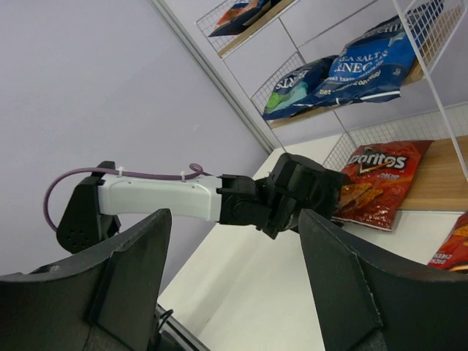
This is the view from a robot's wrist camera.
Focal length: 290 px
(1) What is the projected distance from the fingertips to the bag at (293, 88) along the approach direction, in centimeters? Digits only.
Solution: 36.0
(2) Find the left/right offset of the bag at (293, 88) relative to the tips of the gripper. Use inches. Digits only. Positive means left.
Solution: -4.0
